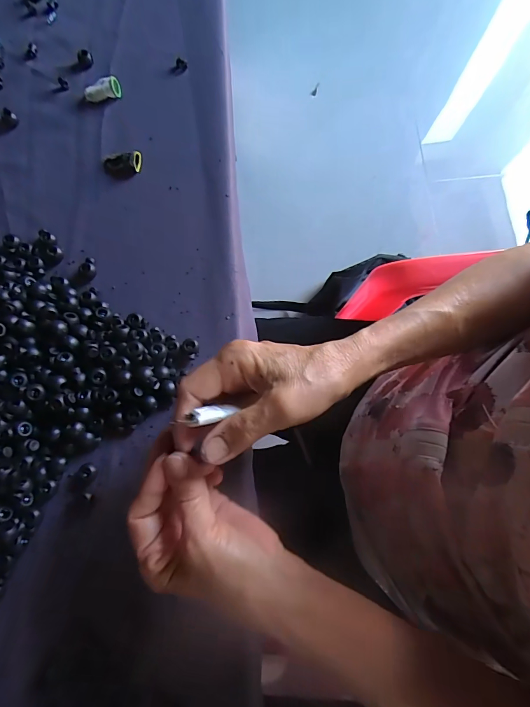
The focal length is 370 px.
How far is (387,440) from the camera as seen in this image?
344mm

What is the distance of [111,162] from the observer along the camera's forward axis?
0.372 metres

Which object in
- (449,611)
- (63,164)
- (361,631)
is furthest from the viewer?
(63,164)

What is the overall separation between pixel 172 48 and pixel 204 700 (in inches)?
24.27

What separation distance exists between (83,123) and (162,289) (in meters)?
0.206

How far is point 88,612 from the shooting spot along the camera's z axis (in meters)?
0.299

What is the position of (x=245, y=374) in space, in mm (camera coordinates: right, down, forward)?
(-12, 13, 225)

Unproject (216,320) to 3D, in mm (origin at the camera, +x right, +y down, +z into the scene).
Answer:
(-46, -31, 348)

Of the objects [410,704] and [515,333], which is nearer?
[410,704]

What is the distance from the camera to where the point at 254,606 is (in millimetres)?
207

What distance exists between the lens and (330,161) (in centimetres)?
124.4

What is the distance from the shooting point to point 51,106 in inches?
15.32

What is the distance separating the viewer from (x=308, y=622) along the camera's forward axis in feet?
0.712

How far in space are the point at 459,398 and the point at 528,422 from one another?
84 mm

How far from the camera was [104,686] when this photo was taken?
0.940 ft

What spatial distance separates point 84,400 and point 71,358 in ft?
0.123

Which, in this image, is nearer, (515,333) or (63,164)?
(515,333)

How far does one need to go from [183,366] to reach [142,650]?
0.231 m

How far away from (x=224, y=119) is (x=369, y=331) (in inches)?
11.32

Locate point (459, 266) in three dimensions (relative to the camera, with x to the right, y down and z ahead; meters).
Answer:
(0.199, -0.090, 0.384)

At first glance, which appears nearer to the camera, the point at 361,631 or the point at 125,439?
the point at 361,631

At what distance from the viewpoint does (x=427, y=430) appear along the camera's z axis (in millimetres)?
283

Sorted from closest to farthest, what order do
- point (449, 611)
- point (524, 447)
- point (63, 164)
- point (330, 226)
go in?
point (524, 447) → point (449, 611) → point (63, 164) → point (330, 226)
